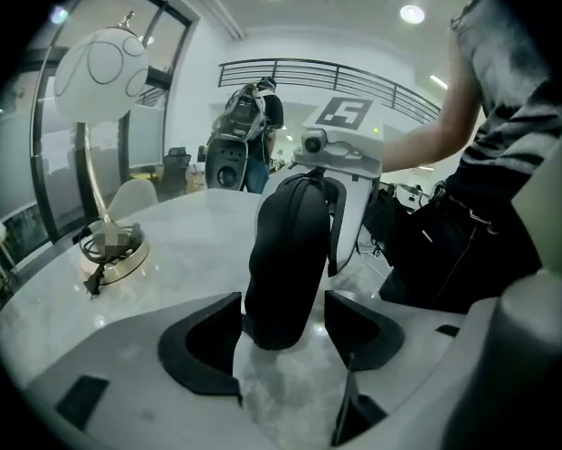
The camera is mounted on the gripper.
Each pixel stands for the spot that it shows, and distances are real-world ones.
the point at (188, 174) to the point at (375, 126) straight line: 269.0 centimetres
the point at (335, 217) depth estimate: 10.7 centimetres
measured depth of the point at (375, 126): 9.7 centimetres
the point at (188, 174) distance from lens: 205.0 centimetres
